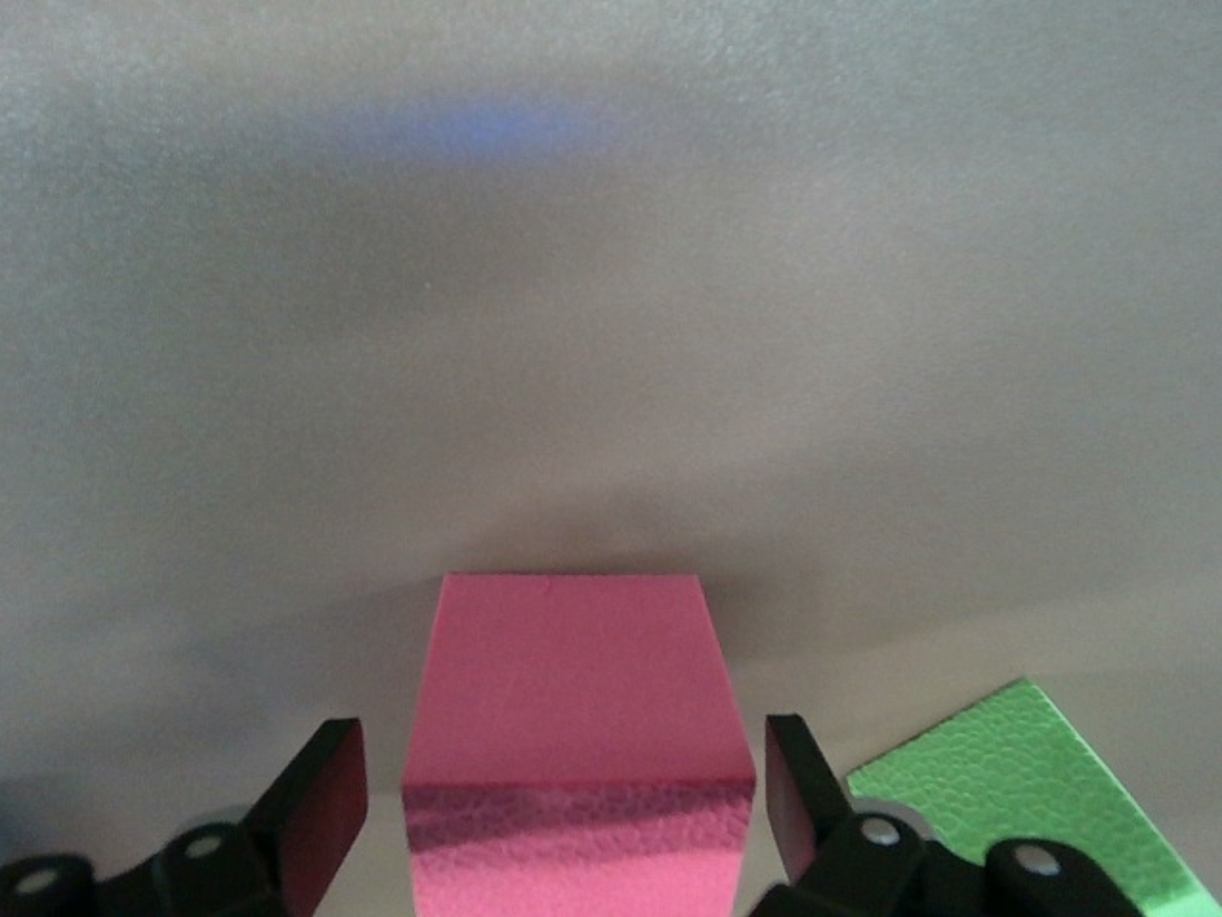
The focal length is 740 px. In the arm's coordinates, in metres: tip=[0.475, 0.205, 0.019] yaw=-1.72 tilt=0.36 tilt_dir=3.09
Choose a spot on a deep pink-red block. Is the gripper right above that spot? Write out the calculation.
Deep pink-red block: pixel (579, 778)
Going straight down, the gripper lands at: (567, 730)
Error right in the picture ≈ 0.004 m
Error up in the picture ≈ 0.024 m (measured parallel to the ground, though from here the point appears below the landing spot)
Picture right, in the arm's axes = (cos(yaw), sin(yaw)) = (cos(-1.72), sin(-1.72)) = (-0.149, -0.989)
Picture up, in the arm's axes = (-sin(yaw), cos(yaw)) = (0.989, -0.149)
Move = error right * picture right + error up * picture up = 0.004 * (-0.149, -0.989) + 0.024 * (0.989, -0.149) = (0.023, -0.008) m
Goal = tip + move = (0.475, 0.205) + (0.023, -0.008) = (0.498, 0.197) m
Distance to move = sqrt(0.023^2 + (-0.008)^2) = 0.024 m
Lined up (within 0.02 m)? 0.024 >= 0.02, so no
